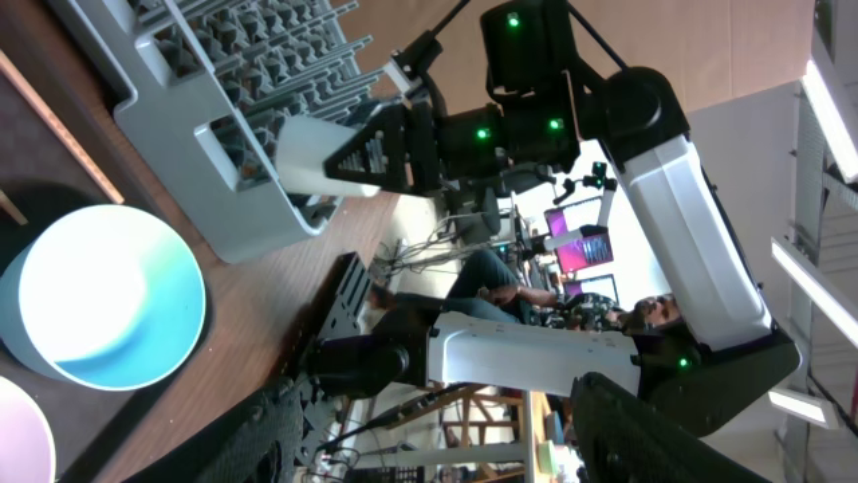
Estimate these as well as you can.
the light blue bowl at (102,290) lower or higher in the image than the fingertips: Higher.
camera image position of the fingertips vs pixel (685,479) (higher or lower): Higher.
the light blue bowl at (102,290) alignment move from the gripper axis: Left: 9.2 inches / down: 3.7 inches.
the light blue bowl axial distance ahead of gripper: 7.4 inches.
